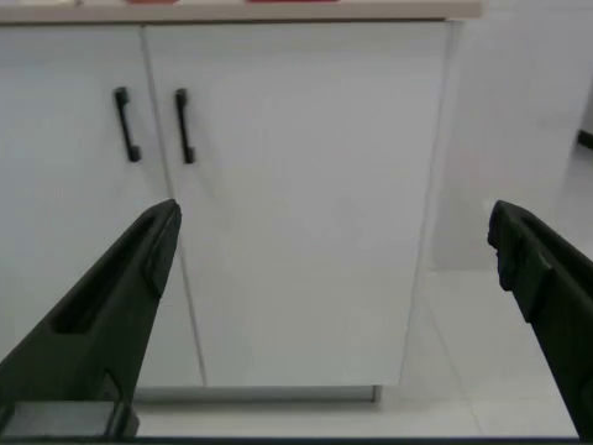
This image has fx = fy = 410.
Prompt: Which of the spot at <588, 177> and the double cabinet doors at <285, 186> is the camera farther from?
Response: spot at <588, 177>

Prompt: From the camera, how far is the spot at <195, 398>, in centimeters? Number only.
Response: 88.7

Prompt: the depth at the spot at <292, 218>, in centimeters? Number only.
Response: 61.8

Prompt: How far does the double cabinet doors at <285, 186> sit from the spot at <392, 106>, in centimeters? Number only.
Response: 18.4

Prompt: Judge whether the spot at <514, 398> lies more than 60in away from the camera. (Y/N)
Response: N

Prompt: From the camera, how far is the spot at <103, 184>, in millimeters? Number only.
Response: 607

